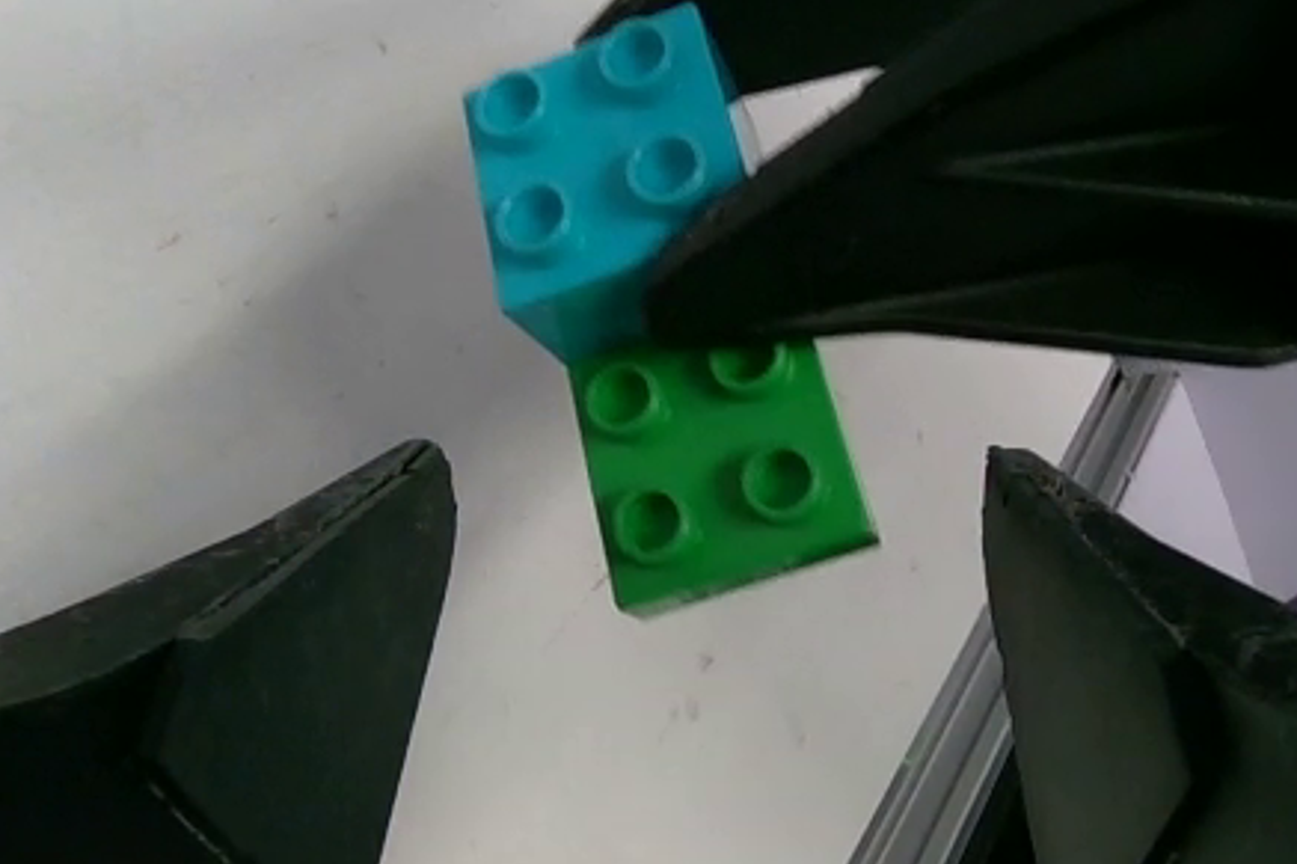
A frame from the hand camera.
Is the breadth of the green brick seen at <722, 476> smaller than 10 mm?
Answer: no
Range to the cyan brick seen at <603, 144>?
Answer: 137 mm
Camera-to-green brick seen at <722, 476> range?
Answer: 135 mm
